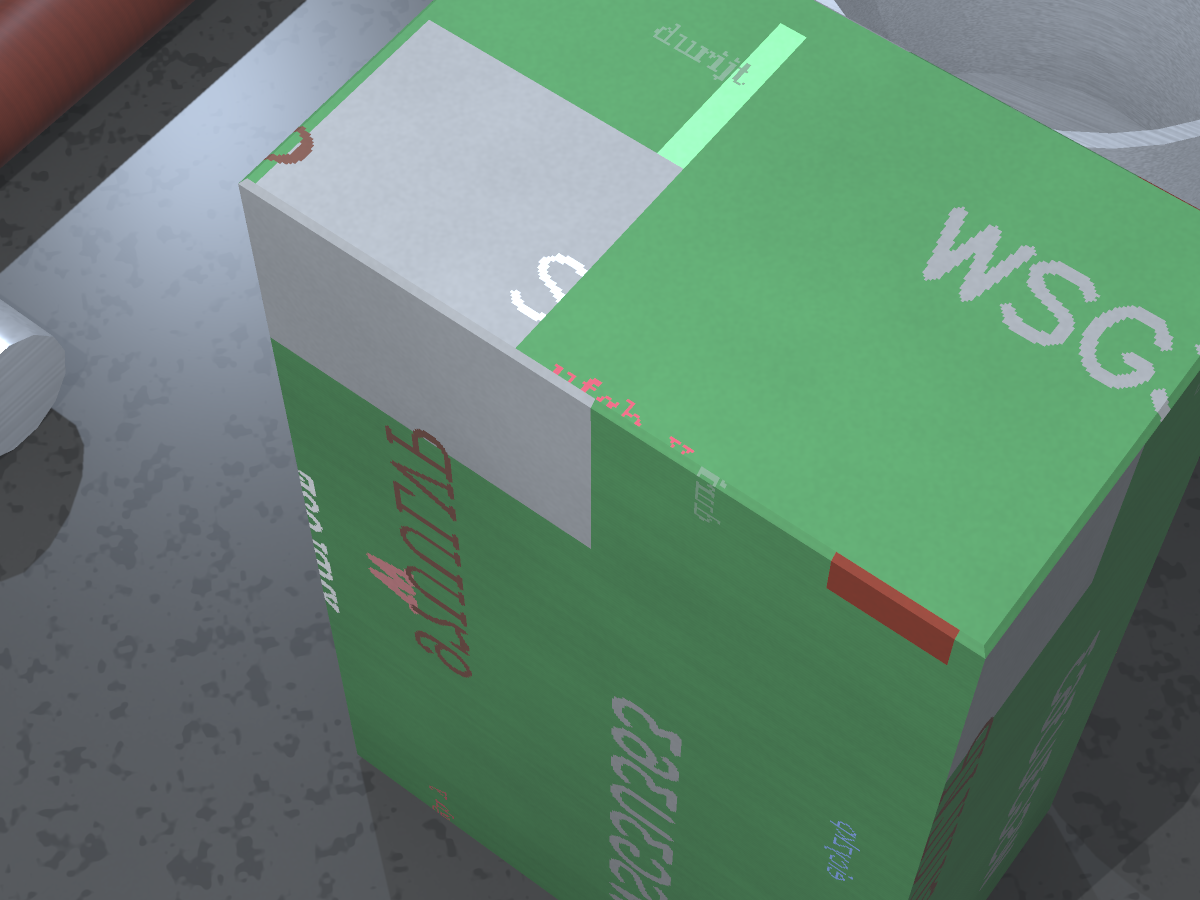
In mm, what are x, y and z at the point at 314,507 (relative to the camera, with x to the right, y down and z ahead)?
(-40, 8, 321)

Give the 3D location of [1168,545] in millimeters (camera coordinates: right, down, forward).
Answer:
(103, 17, 416)

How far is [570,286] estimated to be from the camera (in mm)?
253

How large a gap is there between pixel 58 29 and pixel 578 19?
0.21m

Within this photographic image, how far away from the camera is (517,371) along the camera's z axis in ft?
0.82

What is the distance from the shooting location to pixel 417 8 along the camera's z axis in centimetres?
48.4

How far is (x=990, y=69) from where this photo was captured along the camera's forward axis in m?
0.47

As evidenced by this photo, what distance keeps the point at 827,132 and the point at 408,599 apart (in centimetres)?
9.8

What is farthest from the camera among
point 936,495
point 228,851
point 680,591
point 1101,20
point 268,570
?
point 1101,20

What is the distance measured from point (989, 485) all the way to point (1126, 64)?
0.779ft

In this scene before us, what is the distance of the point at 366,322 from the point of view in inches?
10.47

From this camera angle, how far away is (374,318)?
0.866ft

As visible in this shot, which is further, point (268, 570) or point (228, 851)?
point (268, 570)

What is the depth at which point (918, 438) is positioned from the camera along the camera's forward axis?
24.3 centimetres

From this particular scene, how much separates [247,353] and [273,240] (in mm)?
174

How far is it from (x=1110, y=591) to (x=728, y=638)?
0.183 feet

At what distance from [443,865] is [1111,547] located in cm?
15.6

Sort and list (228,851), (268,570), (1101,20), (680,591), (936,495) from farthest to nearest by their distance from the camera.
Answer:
(1101,20)
(268,570)
(228,851)
(680,591)
(936,495)

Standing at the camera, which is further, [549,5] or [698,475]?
[549,5]

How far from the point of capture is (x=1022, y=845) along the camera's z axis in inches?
15.05

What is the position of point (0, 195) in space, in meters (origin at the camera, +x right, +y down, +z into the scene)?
(-0.119, -0.051, 0.458)

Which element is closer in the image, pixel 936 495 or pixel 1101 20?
pixel 936 495

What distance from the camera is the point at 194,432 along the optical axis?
429 mm
